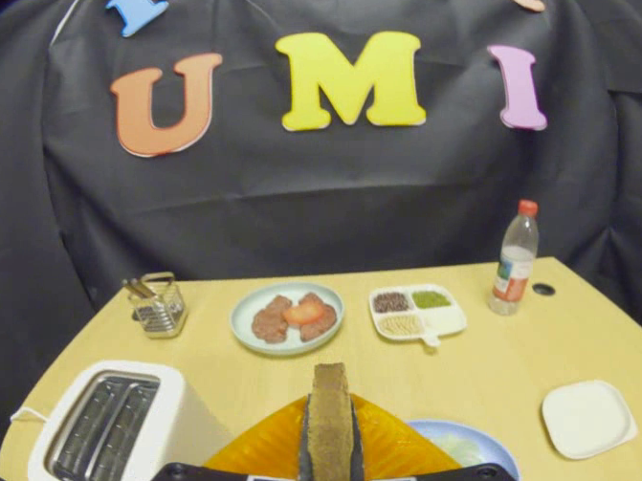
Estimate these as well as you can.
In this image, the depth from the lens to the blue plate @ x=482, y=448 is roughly 22.0 cm.
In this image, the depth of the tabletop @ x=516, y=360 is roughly 36.7 cm.
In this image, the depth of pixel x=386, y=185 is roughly 74.7 cm.
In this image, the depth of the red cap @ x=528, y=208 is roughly 41.3 cm.
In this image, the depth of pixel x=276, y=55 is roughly 63.9 cm.
